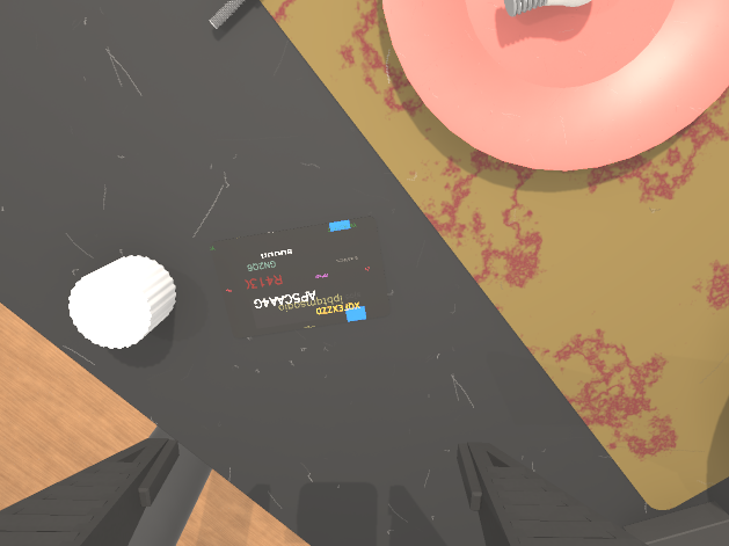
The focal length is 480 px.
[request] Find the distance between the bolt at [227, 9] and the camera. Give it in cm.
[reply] Approximately 21.3 centimeters
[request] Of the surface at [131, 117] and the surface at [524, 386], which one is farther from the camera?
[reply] The surface at [524, 386]
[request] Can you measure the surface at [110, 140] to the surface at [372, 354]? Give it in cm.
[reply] Approximately 17.0 centimeters
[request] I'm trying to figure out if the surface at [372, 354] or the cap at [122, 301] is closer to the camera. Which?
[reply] The cap at [122, 301]
